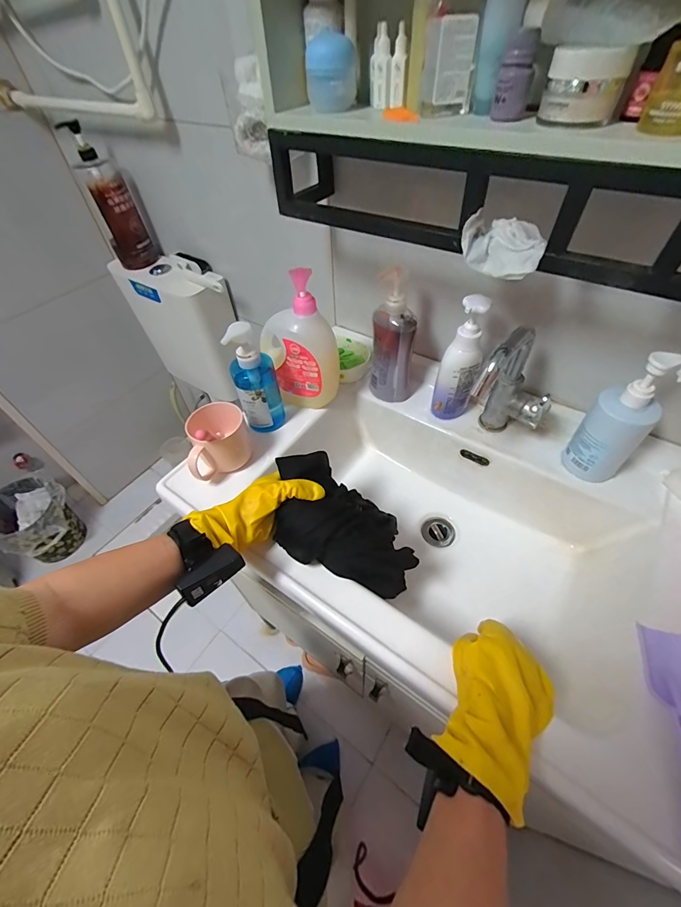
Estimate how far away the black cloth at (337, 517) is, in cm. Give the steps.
Opposite edges: (275, 462), (406, 586)
Actual size ≈ 25.0 cm
Apparent size = √((406 - 275)² + (586 - 462)²) = 180 px
Focal length ≈ 370 px
Distance from the camera = focal length × actual size / apparent size = 370 × 25.0 / 180 = 51.4 cm
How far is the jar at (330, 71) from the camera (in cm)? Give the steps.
Opposite edges: (330, 30), (330, 113)
Actual size ≈ 10.1 cm
Apparent size = 113 - 30 = 83 px
Distance from the camera = focal length × actual size / apparent size = 370 × 10.1 / 83 = 45.0 cm
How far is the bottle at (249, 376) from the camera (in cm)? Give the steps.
Opposite edges: (236, 321), (271, 432)
Actual size ≈ 19.3 cm
Apparent size = √((271 - 236)² + (432 - 321)²) = 116 px
Distance from the camera = focal length × actual size / apparent size = 370 × 19.3 / 116 = 61.6 cm
